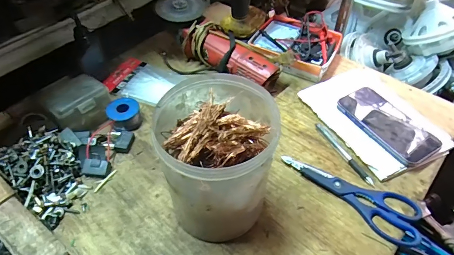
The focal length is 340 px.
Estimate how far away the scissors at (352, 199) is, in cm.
49.0
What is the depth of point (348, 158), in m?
0.531
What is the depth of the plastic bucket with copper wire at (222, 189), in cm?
42.0
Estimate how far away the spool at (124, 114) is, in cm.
57.3
